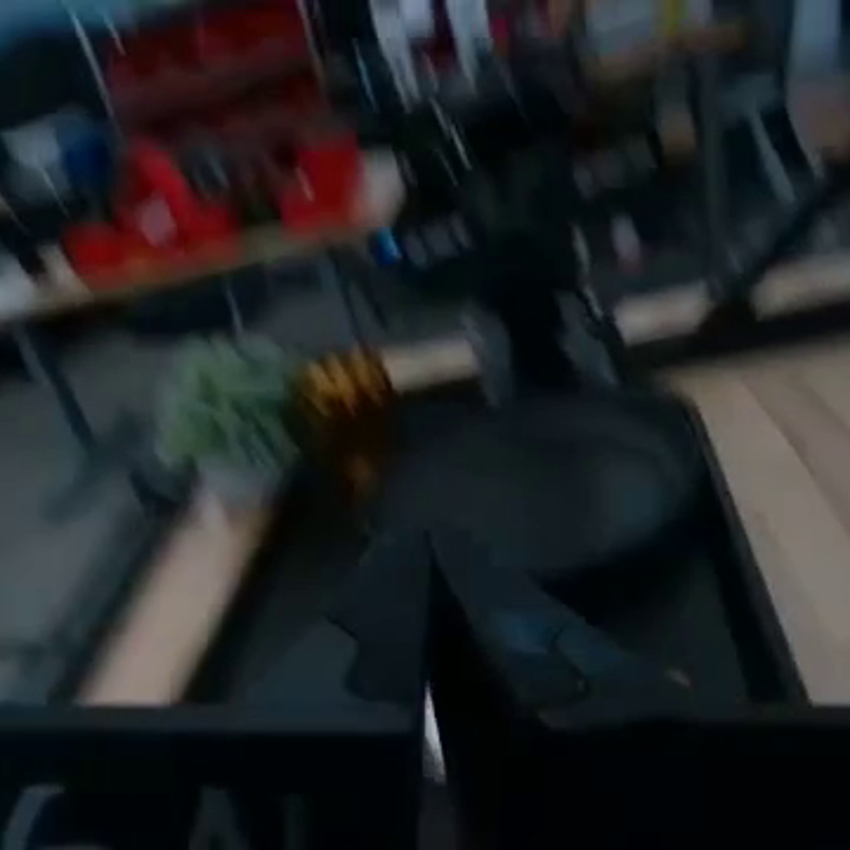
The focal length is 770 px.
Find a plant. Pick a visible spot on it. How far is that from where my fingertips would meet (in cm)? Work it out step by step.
Where the fingertips would meet: pixel (435, 565), depth ≈ 11.0 cm
Plant: pixel (225, 402), depth ≈ 64.9 cm
Ahead = object depth - fingertip depth = 64.9 - 11.0 = 53.9 cm
Right of the fingertips ≈ -12.8 cm
Down from the fingertips ≈ -4.4 cm
Total distance = √(ahead² + right² + down²) = √(53.9² + (-12.8)² + (-4.4)²) = 55.6 cm
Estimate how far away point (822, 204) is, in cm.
63.3
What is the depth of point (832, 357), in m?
0.650
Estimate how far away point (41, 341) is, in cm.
274.3
